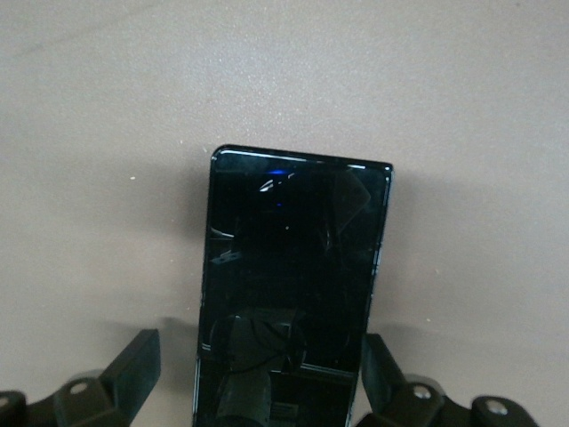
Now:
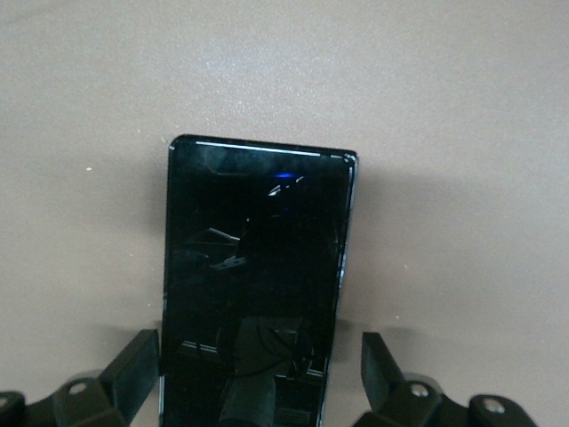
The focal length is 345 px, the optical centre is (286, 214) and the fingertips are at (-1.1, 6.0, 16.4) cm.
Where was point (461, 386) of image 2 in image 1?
[466, 385]
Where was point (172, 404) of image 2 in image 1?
[206, 404]
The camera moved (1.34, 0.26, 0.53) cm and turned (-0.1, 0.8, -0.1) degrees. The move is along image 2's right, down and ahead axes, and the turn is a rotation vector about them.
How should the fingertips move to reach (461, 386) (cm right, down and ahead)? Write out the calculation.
In image 1: (466, 385)
Lens distortion: small
With the camera's turn undone = (466, 385) rotated by (0.1, -0.8, 0.1) degrees = (459, 383)
Shift in y = 383 - 386 = -3 px, too small to triangulate
Depth by eye ≈ 15.6 cm
Right of the camera ≈ 8.0 cm
Down from the camera ≈ 7.9 cm
From the fingertips = (right, down, depth) - fingertips = (8.0, 7.9, 15.6) - (-1.1, 6.0, 16.4) = (9.1, 1.9, -0.8) cm
Between the fingers? no
